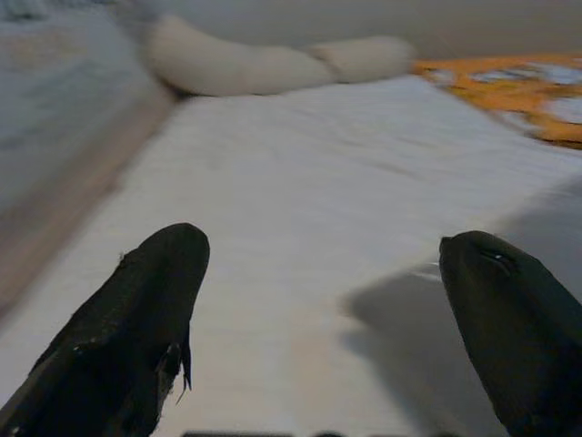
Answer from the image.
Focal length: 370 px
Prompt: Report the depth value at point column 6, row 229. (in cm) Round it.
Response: 42 cm.

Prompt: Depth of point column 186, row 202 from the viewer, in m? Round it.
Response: 0.53 m.

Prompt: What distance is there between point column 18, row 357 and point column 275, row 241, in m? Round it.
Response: 0.27 m.

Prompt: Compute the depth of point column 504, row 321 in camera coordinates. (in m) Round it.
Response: 0.07 m.

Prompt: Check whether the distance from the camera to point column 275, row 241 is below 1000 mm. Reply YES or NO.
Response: YES.

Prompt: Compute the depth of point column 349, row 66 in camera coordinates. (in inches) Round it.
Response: 38 in.

